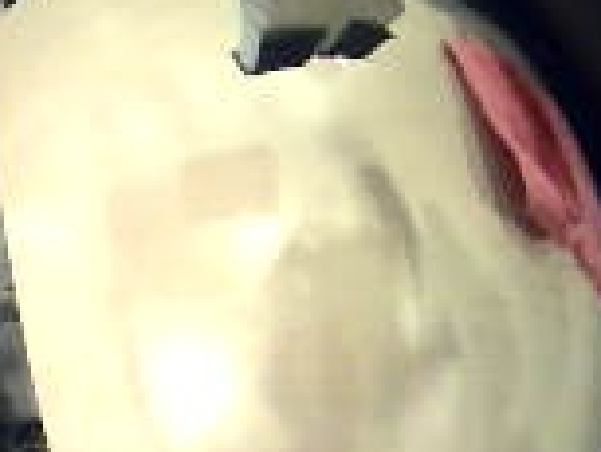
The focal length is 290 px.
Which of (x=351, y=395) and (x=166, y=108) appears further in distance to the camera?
(x=166, y=108)

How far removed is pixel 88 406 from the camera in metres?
0.166

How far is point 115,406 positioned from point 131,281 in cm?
10.6

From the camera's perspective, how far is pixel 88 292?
19.1 centimetres

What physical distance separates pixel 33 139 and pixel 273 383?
30.7cm

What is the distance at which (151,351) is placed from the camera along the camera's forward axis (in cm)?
18.3

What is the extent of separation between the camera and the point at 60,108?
23.4cm

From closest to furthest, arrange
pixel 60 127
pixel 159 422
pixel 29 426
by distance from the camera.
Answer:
pixel 159 422 < pixel 60 127 < pixel 29 426

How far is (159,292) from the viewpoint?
0.194m

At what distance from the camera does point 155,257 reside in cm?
20.0

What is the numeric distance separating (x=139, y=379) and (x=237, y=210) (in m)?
0.142

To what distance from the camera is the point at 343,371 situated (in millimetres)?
190

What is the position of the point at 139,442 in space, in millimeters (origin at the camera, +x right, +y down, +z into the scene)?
(-107, 163, 164)

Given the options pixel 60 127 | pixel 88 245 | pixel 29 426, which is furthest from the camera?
pixel 29 426

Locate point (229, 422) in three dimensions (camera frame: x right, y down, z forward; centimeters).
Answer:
(-3.6, 13.0, 17.5)

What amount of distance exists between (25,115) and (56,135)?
0.208ft

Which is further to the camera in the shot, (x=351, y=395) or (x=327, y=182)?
(x=327, y=182)

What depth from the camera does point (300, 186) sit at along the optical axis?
215 mm

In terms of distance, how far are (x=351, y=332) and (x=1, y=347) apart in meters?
1.534

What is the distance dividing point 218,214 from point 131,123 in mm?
106

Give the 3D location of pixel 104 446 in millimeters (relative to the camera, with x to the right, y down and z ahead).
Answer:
(-143, 176, 158)

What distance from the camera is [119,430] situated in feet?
0.538
